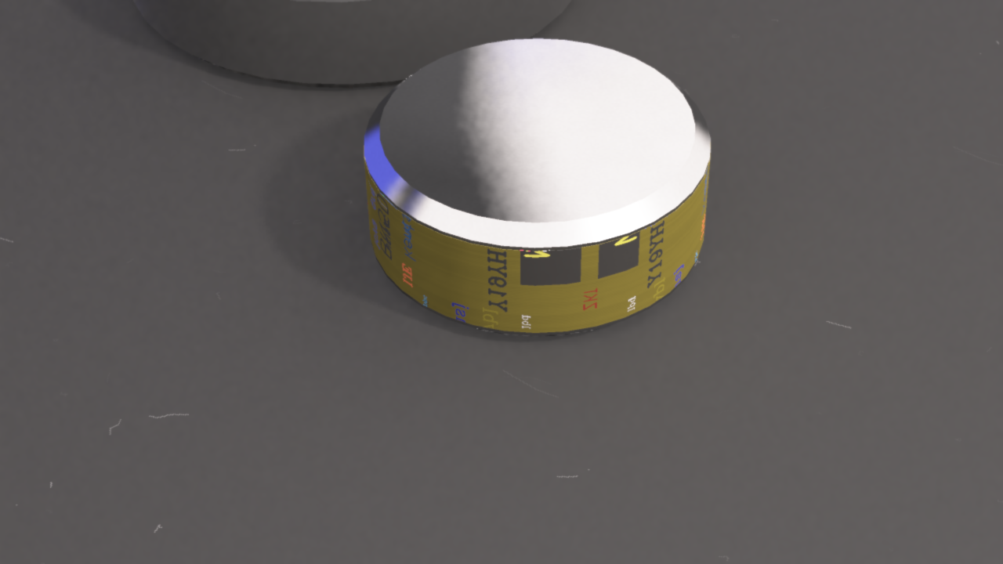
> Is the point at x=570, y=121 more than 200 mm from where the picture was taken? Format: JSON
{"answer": true}
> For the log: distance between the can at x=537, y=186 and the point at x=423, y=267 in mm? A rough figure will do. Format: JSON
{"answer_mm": 33}
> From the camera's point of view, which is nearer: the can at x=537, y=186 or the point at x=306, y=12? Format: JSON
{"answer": "can at x=537, y=186"}
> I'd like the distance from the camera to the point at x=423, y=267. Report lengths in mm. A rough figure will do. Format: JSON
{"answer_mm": 411}
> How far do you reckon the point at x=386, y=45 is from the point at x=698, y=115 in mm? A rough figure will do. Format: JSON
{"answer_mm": 102}
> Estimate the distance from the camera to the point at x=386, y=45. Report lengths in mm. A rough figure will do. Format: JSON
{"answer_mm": 486}
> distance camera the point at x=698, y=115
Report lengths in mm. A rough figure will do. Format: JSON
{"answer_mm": 429}
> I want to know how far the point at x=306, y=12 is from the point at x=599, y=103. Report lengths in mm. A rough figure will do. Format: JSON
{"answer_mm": 96}
